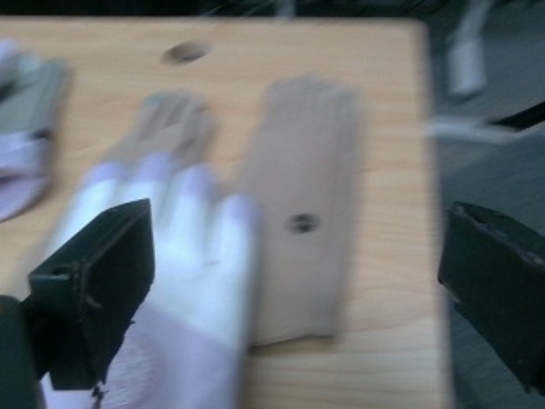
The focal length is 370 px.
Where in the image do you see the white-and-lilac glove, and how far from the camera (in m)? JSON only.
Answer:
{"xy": [189, 256], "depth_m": 0.187}

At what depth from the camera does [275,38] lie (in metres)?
0.414

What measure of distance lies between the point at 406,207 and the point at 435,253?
0.037m

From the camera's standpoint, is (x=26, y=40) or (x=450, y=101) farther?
(x=450, y=101)

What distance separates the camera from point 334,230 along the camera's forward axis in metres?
0.224

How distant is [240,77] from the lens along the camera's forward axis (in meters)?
0.367

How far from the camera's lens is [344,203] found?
0.239 meters

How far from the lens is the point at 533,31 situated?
149.0 cm

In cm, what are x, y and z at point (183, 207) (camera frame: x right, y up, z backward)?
(-5.1, -0.1, -20.8)

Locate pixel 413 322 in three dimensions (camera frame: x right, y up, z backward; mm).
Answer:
(73, -62, -195)

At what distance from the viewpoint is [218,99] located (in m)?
0.346

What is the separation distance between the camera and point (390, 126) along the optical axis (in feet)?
0.977

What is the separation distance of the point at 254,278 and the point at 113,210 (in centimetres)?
13.2

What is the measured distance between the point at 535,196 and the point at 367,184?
91.2 centimetres

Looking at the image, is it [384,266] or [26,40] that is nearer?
[384,266]

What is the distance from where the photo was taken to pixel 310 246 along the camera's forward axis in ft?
0.712

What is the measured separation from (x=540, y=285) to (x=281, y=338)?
14.1cm

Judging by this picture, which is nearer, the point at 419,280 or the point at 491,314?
the point at 491,314
